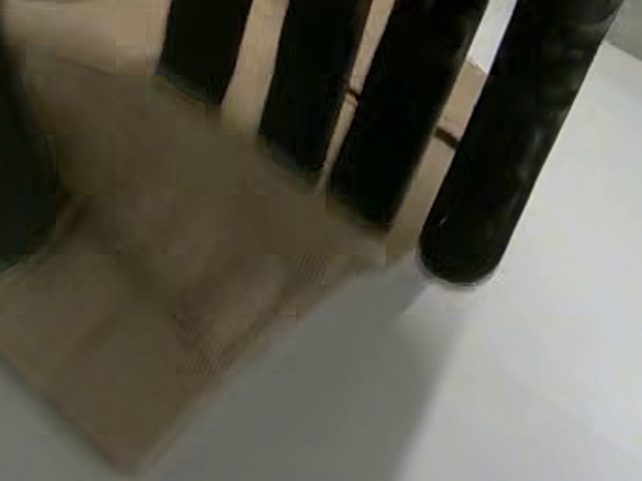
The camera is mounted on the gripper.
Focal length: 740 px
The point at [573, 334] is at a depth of twenty-one centimetres.
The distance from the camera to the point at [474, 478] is fifteen centimetres.
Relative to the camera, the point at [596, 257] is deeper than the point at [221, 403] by thirteen centimetres.
